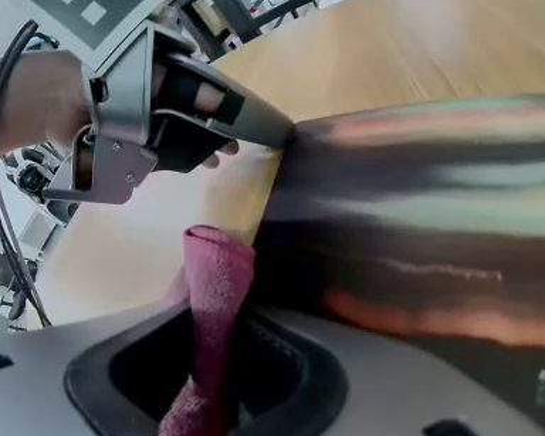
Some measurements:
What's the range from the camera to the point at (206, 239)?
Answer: Approximately 9.9 cm.
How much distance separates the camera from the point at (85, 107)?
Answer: Depth: 7.8 cm.
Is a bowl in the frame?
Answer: nope
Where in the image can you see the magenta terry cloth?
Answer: (215, 263)
